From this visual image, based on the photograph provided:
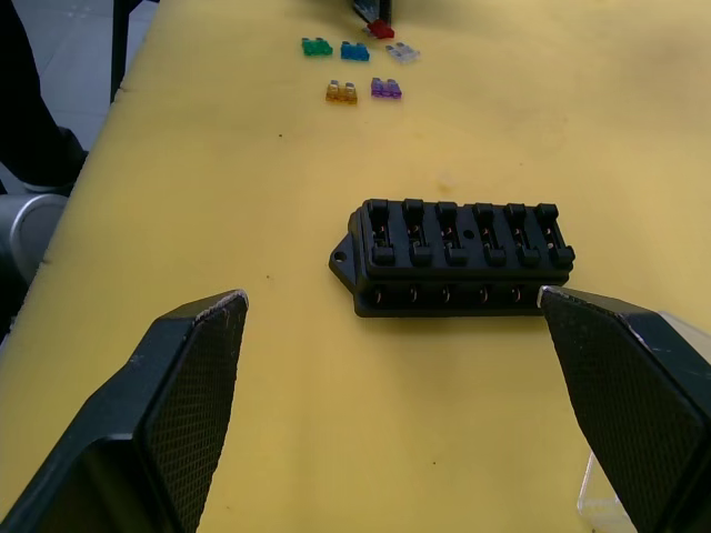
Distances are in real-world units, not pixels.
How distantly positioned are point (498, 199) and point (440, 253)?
3.30 inches

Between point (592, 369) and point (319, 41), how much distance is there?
272 mm

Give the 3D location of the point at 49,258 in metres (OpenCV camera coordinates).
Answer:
(-0.133, -0.002, 0.184)

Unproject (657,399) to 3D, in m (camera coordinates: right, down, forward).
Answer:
(0.046, 0.021, 0.065)

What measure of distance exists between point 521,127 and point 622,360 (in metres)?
0.23

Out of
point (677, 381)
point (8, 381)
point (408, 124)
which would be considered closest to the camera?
point (677, 381)

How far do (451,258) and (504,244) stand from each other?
0.092ft

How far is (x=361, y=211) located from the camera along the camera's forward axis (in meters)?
0.18

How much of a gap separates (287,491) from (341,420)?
0.103 ft

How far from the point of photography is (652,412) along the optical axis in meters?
0.07

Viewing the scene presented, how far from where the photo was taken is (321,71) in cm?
28.0

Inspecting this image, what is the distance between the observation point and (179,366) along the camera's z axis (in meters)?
0.06

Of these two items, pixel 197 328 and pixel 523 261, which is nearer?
pixel 197 328

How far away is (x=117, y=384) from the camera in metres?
0.06

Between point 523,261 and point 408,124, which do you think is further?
point 408,124

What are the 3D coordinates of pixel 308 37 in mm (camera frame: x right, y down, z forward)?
(-34, -158, 300)

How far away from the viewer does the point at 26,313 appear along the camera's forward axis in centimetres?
17.0

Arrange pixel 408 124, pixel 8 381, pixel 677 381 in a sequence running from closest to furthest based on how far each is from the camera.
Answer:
pixel 677 381 < pixel 8 381 < pixel 408 124

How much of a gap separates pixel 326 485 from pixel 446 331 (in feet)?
0.26

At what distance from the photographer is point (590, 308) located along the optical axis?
3.25 inches

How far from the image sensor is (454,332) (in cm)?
18.9

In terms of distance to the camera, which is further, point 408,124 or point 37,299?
point 408,124

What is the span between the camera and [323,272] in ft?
0.66
